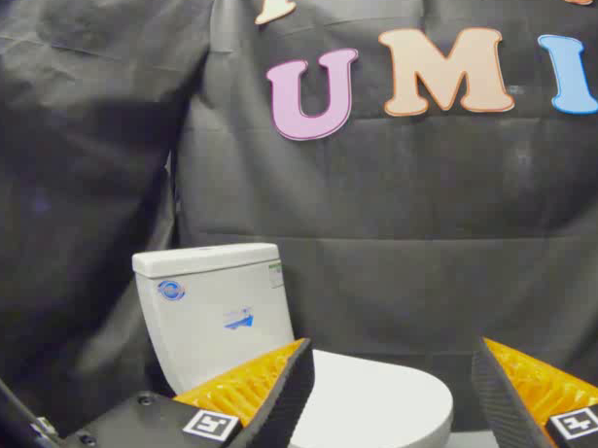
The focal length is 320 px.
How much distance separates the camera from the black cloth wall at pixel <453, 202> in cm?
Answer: 69.7 centimetres
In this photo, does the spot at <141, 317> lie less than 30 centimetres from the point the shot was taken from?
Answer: no
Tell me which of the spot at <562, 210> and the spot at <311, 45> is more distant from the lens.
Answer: the spot at <311, 45>
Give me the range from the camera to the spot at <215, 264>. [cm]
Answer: 60.1 centimetres
